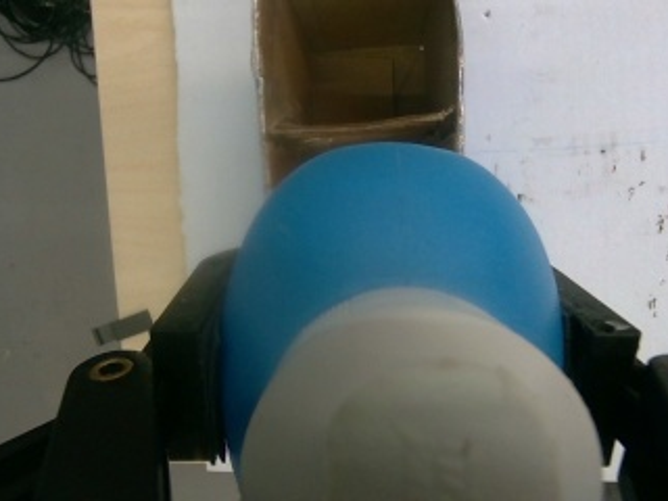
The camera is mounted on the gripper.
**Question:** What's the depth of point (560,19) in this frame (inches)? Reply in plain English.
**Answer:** About 14.7 inches.

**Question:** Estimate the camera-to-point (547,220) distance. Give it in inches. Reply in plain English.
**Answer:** Roughly 15.4 inches.

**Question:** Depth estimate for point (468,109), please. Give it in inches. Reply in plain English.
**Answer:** About 15.3 inches.

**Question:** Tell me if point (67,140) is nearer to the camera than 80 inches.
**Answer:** Yes.

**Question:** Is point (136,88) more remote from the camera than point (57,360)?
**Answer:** No.

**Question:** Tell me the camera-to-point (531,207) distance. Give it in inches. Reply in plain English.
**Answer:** Somewhere near 15.4 inches.

